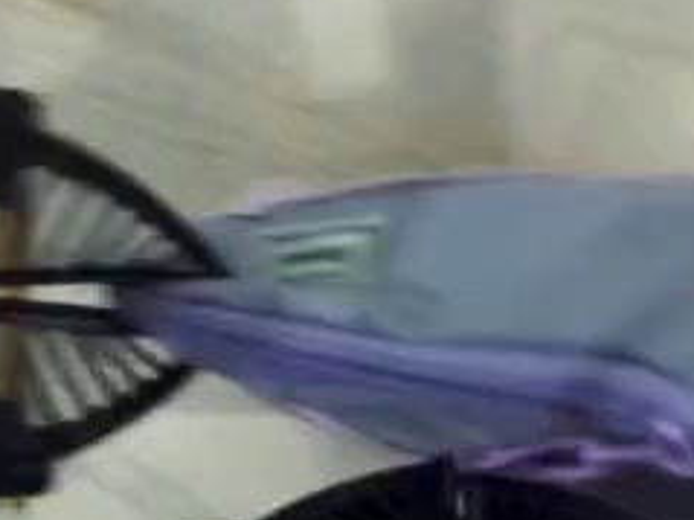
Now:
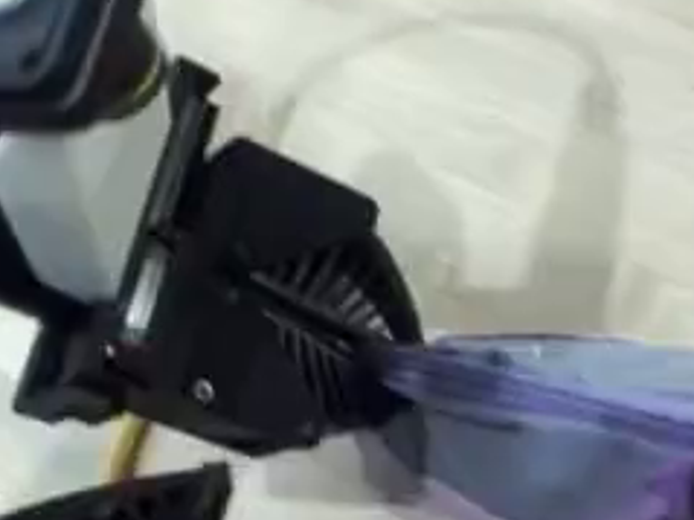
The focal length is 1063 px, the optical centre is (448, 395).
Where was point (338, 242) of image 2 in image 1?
[1, 176]
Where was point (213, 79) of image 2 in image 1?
out of view
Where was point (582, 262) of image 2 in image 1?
[460, 28]
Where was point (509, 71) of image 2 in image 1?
out of view
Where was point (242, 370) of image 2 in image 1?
out of view
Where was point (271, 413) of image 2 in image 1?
out of view
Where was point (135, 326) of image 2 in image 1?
out of view
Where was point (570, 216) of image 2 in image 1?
out of view
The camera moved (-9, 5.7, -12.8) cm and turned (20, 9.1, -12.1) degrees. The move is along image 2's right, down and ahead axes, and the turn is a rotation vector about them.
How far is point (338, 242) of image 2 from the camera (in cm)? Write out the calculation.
Same point in image 1: (1, 176)
Lens distortion: small
Corrected for the turn = (1, 176) rotated by (-20, -9.1, 12.1) degrees = (-177, 434)
Shift in x = -177 - 338 = -515 px
Pixels from centre = -177 - 448 = -625 px
Depth = (focal length · move right - pixels from centre · move ahead) / shift = (1063 · (-9) - (-625) · (-12.8)) / (-515) = (-9567 - 8000) / (-515) = -17567 / (-515) = 34.1 cm
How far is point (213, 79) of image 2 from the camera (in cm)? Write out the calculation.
Same point in image 1: out of view, so can't triangulate
Depth ≈ 31.0 cm
